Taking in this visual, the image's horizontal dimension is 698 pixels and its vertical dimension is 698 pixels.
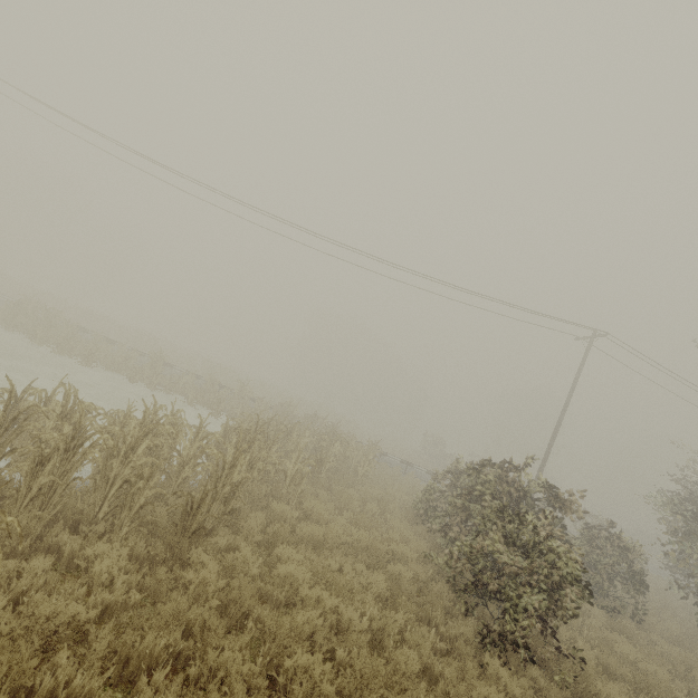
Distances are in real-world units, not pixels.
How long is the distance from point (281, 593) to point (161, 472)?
12.0 ft

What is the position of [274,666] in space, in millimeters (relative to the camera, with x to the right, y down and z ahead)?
(-918, 3923, 4404)

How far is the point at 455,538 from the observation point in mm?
9698

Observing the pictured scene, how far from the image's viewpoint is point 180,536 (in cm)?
557

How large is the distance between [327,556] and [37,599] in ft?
17.4

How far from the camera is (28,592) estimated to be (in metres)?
3.87

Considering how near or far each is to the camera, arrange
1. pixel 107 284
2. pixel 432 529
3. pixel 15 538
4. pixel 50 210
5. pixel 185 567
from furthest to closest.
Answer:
pixel 107 284
pixel 50 210
pixel 432 529
pixel 185 567
pixel 15 538

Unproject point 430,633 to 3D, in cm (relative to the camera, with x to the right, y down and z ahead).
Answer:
(144, 501, 624)

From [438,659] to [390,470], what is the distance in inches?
671

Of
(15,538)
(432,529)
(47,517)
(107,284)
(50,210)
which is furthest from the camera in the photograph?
(107,284)

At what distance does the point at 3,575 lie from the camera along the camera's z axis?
3791 millimetres

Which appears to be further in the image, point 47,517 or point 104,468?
point 104,468

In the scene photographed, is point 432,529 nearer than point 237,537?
No

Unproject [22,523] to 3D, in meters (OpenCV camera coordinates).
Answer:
(-4.03, 2.16, 4.45)

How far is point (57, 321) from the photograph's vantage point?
21160 millimetres

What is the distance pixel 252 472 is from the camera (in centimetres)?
815

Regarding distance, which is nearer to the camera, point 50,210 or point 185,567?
point 185,567

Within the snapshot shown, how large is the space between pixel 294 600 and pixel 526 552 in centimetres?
495

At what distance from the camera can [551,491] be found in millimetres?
9213
